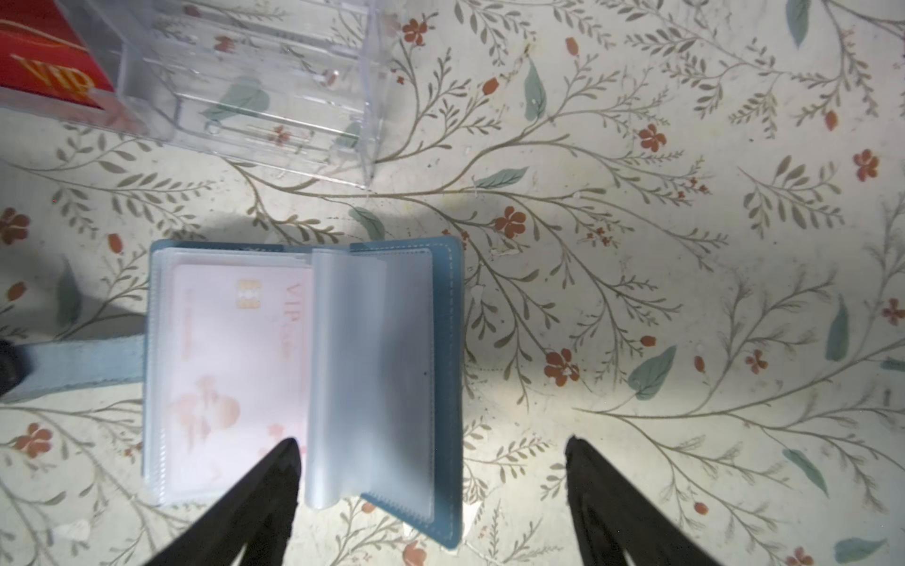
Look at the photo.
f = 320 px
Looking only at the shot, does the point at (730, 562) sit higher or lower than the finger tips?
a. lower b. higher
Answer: a
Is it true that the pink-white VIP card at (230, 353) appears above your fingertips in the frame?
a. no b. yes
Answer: b
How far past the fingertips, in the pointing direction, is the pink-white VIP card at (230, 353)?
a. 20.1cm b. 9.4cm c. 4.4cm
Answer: c
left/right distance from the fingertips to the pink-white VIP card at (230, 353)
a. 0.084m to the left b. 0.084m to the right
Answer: a
